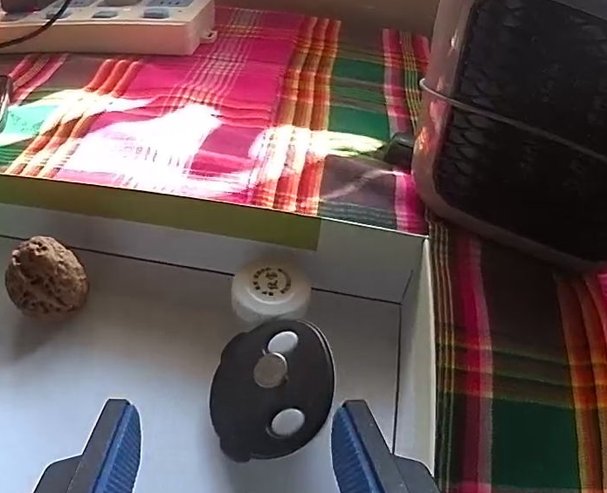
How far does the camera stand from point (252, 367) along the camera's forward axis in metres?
0.157

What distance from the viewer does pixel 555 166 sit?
0.201 m

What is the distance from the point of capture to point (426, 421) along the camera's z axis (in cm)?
13.5

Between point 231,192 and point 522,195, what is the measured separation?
0.431 ft

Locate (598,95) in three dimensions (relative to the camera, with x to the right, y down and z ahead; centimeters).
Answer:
(11.4, -5.8, 17.8)

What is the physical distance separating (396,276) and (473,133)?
0.226 feet

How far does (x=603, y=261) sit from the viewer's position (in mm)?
213

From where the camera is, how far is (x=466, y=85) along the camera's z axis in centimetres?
20.0

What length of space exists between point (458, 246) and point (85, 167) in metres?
0.184

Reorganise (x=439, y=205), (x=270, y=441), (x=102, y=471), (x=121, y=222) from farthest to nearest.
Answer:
(x=439, y=205) > (x=121, y=222) > (x=270, y=441) > (x=102, y=471)

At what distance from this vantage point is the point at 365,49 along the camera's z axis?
0.403 meters

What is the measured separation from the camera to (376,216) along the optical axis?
0.247 metres

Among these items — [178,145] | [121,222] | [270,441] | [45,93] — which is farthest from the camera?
[45,93]

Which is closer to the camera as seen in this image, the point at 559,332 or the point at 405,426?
the point at 405,426

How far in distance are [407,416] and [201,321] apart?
80 mm

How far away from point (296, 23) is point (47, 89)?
21.8cm

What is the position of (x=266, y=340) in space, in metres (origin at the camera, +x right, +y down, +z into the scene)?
(-0.011, 0.029, 0.164)

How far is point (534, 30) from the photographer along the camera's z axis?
0.177 metres

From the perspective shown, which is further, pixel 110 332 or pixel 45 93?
pixel 45 93

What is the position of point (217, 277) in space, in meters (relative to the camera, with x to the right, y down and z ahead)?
(-0.033, 0.012, 0.204)

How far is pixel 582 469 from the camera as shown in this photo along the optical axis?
0.163 meters

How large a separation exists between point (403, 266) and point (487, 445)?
0.230ft

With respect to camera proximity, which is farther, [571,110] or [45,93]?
[45,93]
